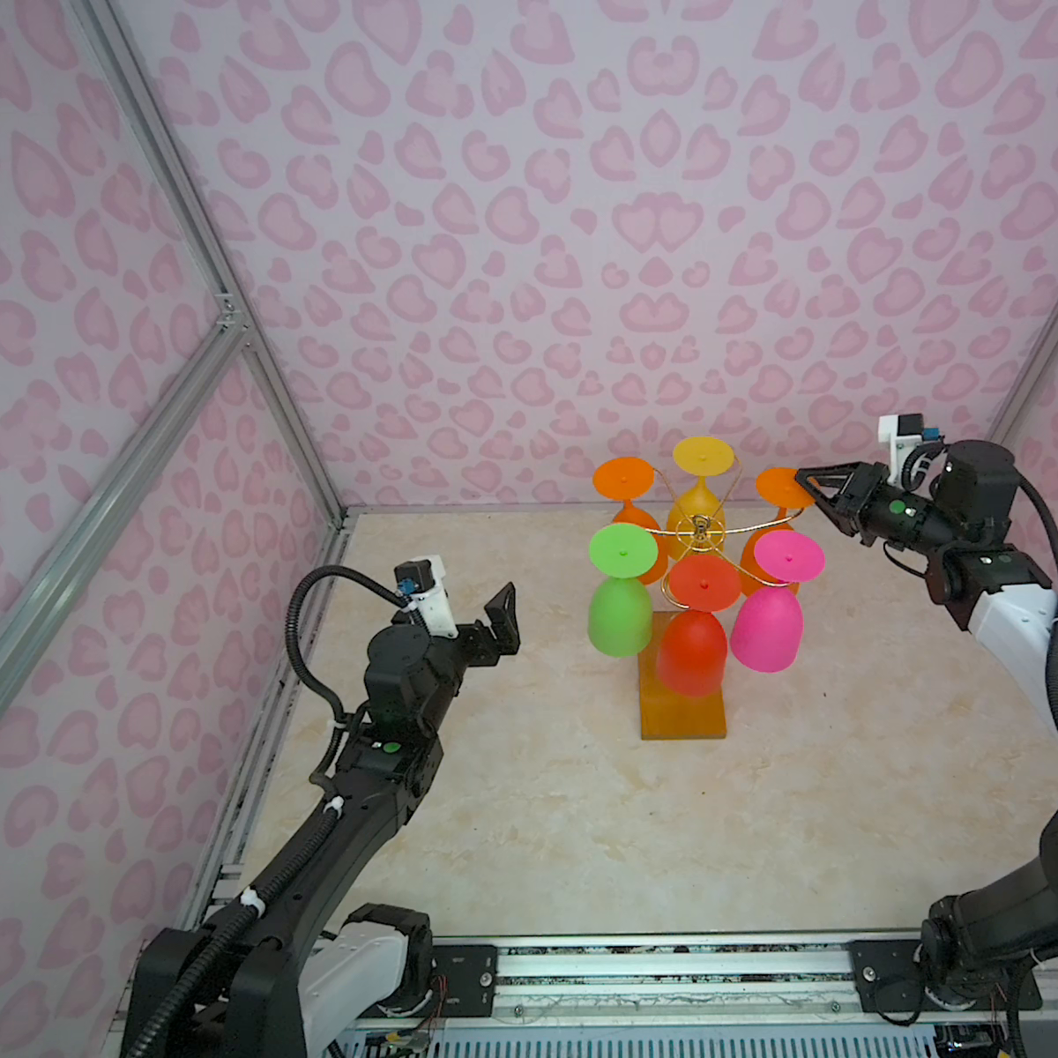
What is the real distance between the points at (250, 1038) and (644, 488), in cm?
59.7
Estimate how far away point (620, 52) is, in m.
0.752
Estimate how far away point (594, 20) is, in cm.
73.0
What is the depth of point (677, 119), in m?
0.801
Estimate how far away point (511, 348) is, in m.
1.019
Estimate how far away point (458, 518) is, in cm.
122.0
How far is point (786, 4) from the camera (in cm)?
72.3
